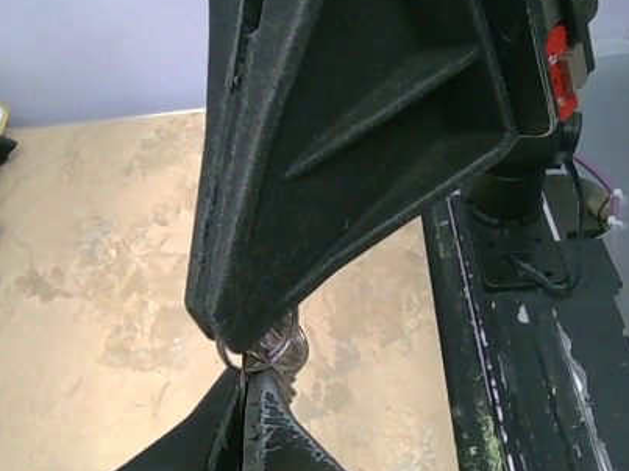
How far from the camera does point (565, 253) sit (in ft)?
1.806

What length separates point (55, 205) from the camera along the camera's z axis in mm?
684

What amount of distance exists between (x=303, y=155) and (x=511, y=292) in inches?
17.69

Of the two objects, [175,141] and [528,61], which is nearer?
[528,61]

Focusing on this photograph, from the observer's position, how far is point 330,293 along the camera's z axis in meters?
0.555

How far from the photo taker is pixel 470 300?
535 mm

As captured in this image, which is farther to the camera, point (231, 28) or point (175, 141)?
point (175, 141)

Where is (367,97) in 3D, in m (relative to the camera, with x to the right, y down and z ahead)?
(0.011, -0.029, 0.130)

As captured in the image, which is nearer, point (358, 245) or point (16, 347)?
point (358, 245)

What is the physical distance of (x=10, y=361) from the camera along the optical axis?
532 millimetres

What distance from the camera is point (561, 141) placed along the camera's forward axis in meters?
0.497

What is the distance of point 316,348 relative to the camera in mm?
514

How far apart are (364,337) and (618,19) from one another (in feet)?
1.780

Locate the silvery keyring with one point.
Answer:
(281, 354)

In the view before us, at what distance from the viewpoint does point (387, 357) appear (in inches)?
19.71

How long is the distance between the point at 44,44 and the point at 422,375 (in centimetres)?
63.9

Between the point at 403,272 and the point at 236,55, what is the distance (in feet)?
1.505

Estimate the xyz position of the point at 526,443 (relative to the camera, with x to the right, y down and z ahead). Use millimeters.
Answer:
(153, 151, 436)
